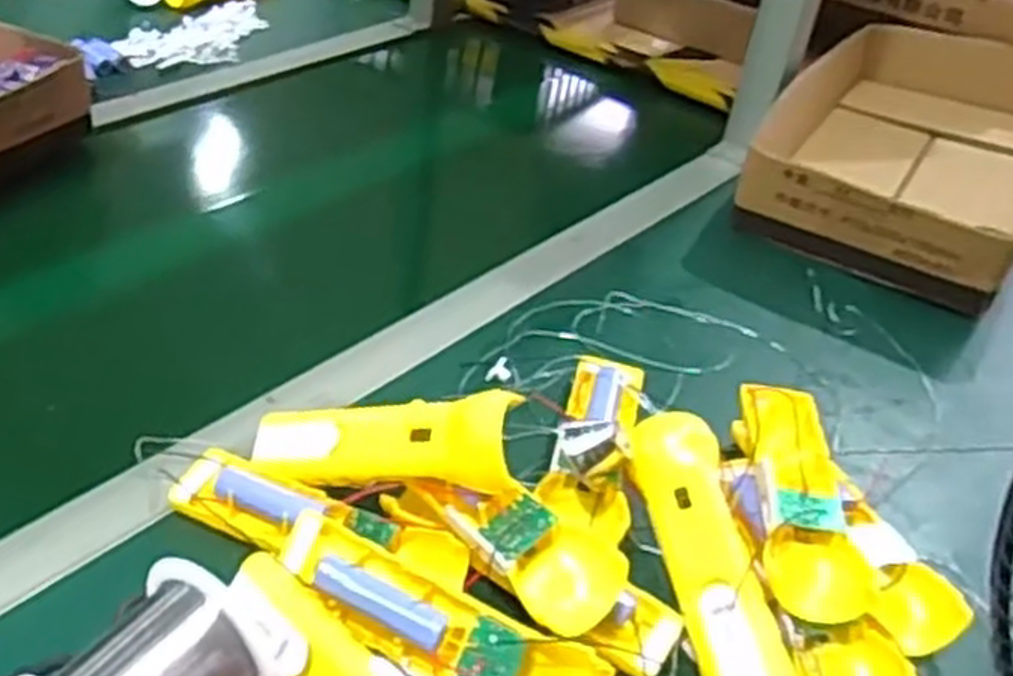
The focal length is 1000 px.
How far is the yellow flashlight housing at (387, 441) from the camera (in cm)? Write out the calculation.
Edges: (252, 443), (504, 443)
Physical size ≈ 13.9 cm
Size in the image = 504 - 252 = 252 px
Distance from the camera = focal length × physical size / size in the image = 1000 × 13.9 / 252 = 55.2 cm
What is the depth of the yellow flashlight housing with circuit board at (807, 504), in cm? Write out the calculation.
Edges: (751, 384), (837, 625)
Physical size ≈ 14.4 cm
Size in the image = √((837 - 751)² + (625 - 384)²) = 256 px
Distance from the camera = focal length × physical size / size in the image = 1000 × 14.4 / 256 = 56.2 cm
